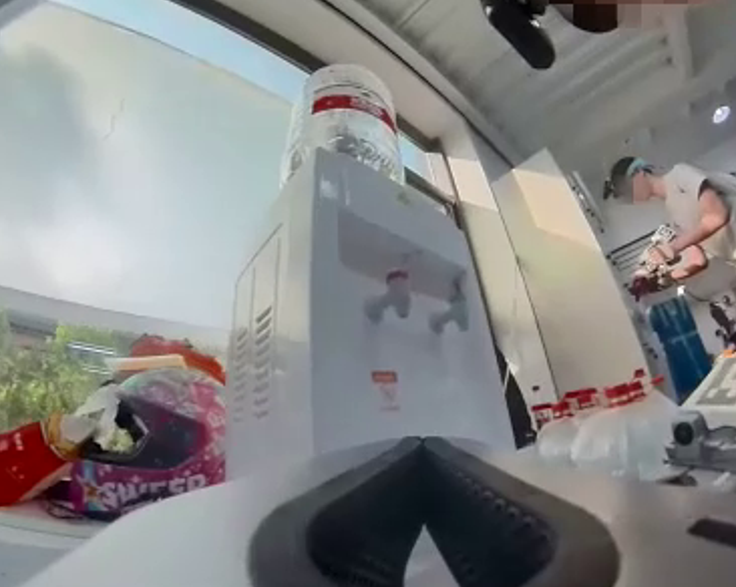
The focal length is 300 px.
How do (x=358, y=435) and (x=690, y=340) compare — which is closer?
(x=358, y=435)

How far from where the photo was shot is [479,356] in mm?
400

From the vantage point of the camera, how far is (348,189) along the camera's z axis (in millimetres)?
331

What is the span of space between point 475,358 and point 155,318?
74.4 cm

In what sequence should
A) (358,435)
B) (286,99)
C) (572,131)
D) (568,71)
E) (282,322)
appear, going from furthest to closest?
1. (572,131)
2. (568,71)
3. (286,99)
4. (282,322)
5. (358,435)

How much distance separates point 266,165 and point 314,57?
108.3cm

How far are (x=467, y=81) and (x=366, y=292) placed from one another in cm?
246.6

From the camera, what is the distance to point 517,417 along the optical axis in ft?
3.29

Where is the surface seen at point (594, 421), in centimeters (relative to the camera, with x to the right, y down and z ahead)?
(54.3, 31.8, 58.3)

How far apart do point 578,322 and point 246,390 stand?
131.6 cm

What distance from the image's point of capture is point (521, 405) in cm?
105.2

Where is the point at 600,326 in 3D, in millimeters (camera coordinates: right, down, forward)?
(964, 140, 1043)

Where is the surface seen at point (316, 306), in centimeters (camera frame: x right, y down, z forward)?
(-4.3, 1.1, 25.5)

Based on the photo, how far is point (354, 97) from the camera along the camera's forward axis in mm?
548

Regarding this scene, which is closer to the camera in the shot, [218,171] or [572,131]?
[218,171]

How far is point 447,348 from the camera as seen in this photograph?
380 millimetres

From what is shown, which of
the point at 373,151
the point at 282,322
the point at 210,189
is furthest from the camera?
the point at 210,189

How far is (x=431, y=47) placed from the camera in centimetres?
177.1

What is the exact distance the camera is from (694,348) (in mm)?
1741

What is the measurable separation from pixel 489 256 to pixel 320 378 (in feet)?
5.14

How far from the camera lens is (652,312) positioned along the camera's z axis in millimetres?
2137

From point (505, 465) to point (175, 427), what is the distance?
0.49 meters

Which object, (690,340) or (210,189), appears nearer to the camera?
(210,189)
